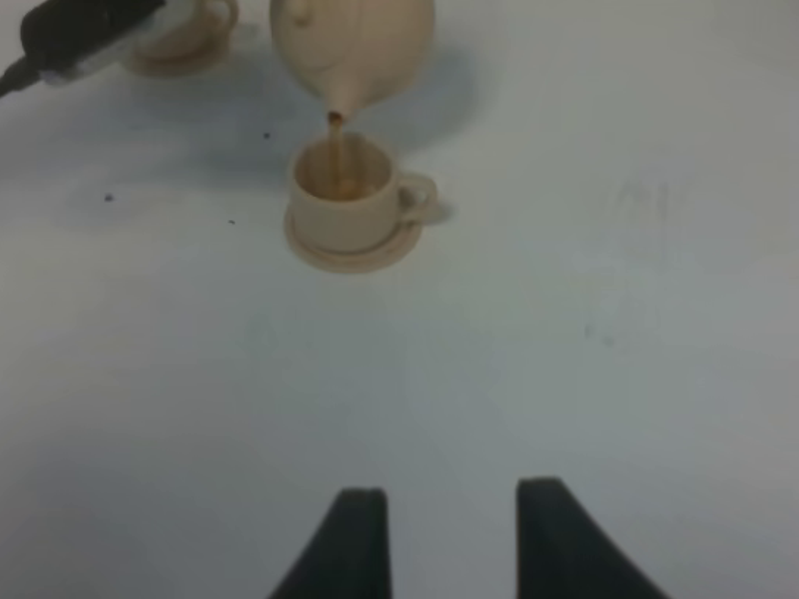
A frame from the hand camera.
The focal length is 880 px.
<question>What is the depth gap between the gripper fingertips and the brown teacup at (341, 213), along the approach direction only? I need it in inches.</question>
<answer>Looks like 12.4 in.</answer>
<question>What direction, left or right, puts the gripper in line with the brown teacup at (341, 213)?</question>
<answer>Confirmed: left.</answer>
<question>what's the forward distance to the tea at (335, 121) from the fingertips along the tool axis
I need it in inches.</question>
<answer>Roughly 13.4 in ahead of the tips.</answer>
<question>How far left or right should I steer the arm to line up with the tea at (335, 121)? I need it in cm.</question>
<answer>About 4.0 cm left, I think.</answer>
